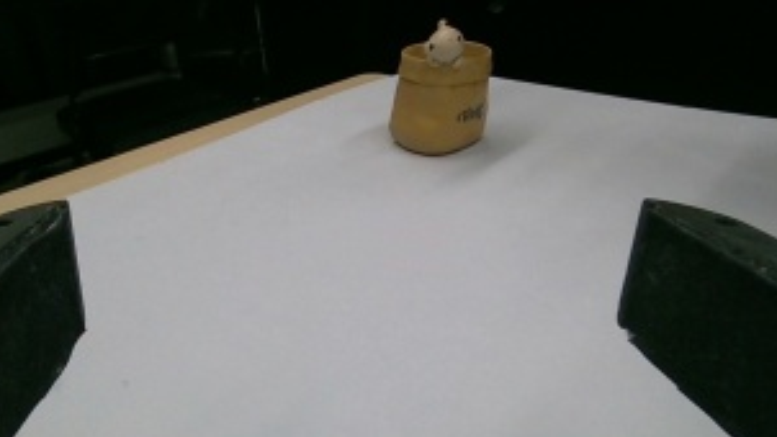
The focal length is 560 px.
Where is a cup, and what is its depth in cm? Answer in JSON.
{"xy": [441, 93], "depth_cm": 44.4}
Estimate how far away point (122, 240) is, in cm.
37.9
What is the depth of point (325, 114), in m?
0.584
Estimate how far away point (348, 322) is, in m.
0.290
